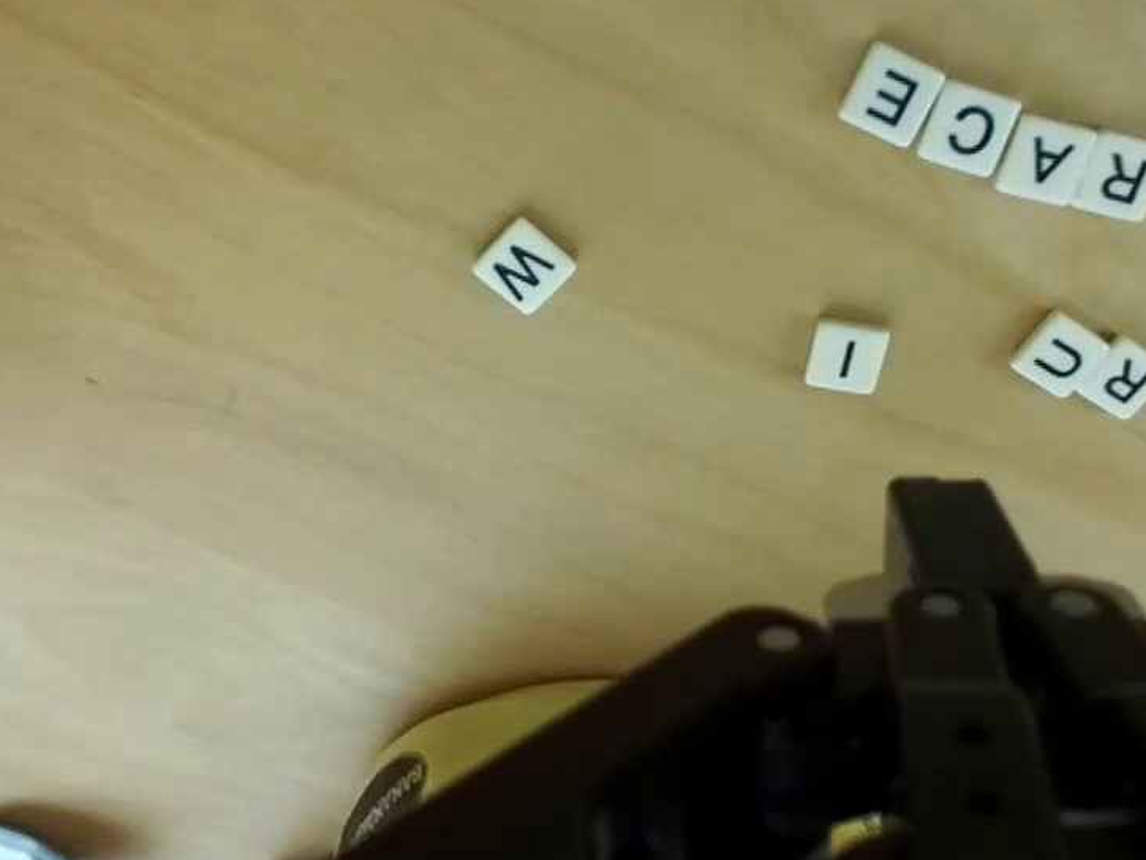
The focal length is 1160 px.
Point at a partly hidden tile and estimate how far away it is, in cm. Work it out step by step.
Location: (1127, 165)
Edges: (1110, 217), (1137, 137)
Apparent span = √((1137 − 1110)² + (217 − 137)²) = 84 px
Actual span ≈ 1.9 cm
Depth = focal length × actual span ÷ apparent span = 1160 × 1.9 ÷ 84 = 26.2 cm
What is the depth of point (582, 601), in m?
0.347
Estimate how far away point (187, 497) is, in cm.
32.8
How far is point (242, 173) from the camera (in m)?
0.277
